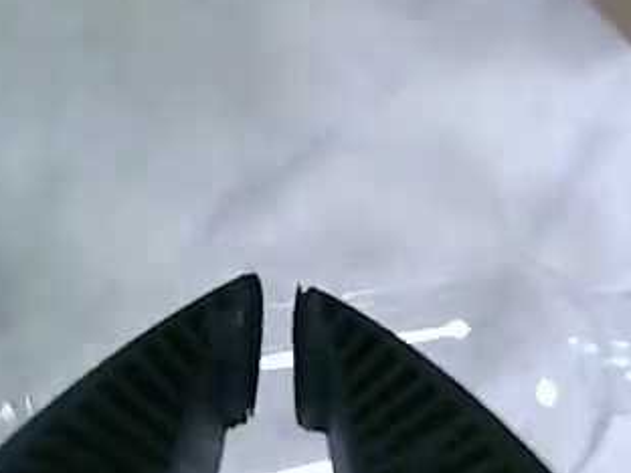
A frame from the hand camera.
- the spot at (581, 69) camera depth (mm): 165
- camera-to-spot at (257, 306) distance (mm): 135
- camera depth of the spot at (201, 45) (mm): 160
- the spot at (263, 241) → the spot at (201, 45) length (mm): 36
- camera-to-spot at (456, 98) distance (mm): 164
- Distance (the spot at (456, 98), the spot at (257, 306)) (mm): 57
